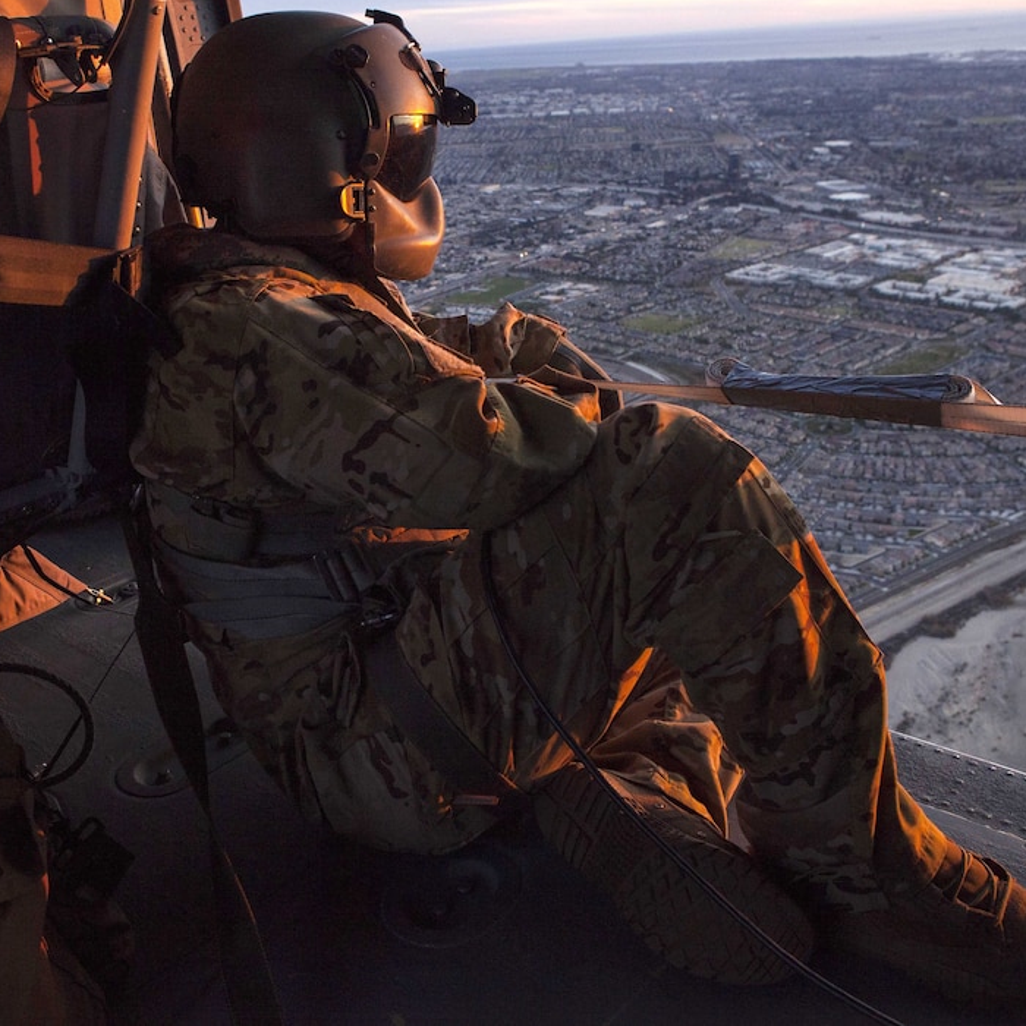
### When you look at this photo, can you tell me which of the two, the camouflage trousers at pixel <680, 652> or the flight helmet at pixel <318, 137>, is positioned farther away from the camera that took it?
That would be the flight helmet.

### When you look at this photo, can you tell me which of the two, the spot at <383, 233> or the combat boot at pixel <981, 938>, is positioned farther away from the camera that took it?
That would be the spot at <383, 233>.

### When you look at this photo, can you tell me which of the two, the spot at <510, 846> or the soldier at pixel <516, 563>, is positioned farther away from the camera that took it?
That would be the spot at <510, 846>.

